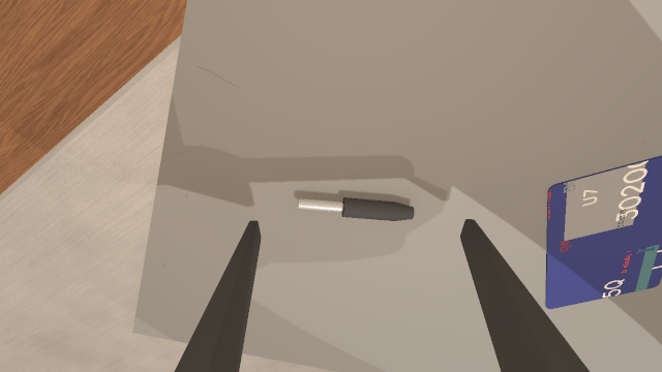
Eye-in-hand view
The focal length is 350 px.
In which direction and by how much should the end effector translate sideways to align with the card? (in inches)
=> The TCP must translate sideways to align with the card, by 4.3 inches right.
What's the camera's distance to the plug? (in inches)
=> By my estimate, the plug is 5.3 inches from the camera.
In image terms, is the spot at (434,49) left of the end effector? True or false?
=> False
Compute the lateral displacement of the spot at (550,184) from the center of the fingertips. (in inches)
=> With respect to the gripper tips, the lateral displacement of the spot at (550,184) is 3.0 inches right.
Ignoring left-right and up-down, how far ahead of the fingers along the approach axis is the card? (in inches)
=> The remaining forward travel before the fingers are even with the card is 0.6 inches.
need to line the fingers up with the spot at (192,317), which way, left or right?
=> To bring the tool in line with the spot at (192,317), nudge it left.
